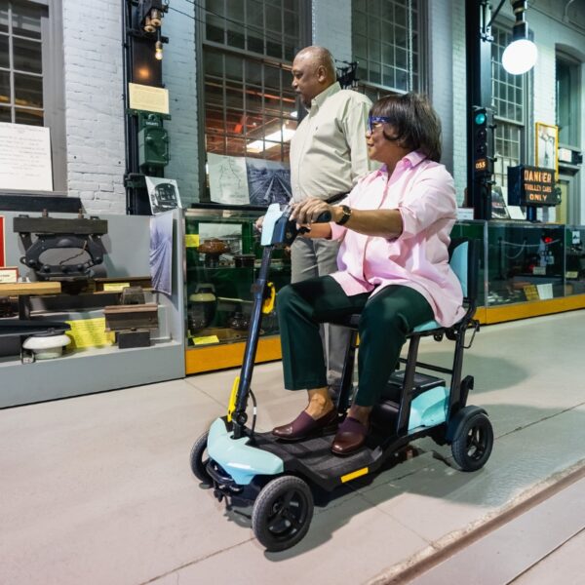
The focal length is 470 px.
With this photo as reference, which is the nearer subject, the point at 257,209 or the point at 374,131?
the point at 374,131

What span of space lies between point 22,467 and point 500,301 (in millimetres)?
4367

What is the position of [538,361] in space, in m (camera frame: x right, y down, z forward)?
(1.61, 0.45, 3.05)

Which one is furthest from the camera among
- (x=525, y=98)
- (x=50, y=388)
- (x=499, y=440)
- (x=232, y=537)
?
(x=525, y=98)

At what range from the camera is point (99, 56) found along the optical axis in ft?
12.6

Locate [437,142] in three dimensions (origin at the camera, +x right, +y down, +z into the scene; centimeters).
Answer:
(47, -49, 153)

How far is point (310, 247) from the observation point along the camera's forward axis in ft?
7.06

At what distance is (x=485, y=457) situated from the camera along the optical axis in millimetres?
1585

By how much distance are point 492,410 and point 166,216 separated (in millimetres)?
2100

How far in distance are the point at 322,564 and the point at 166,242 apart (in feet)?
6.99

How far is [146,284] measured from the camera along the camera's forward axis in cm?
318

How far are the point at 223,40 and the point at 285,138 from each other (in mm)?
1133

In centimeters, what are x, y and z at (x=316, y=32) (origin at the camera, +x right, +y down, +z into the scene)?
(26, -285, 512)

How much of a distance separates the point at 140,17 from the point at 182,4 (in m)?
0.68

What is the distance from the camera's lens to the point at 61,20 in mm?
3793

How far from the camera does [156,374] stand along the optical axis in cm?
266

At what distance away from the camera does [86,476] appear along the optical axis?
1.54 meters

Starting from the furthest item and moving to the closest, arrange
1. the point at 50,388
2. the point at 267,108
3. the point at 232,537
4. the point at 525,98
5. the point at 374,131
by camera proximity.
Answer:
the point at 525,98
the point at 267,108
the point at 50,388
the point at 374,131
the point at 232,537

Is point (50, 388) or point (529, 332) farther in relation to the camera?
point (529, 332)

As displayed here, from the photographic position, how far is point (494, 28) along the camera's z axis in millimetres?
7141

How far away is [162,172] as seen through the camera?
13.1 ft

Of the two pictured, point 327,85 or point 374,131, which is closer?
point 374,131

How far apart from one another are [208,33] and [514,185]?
434 centimetres
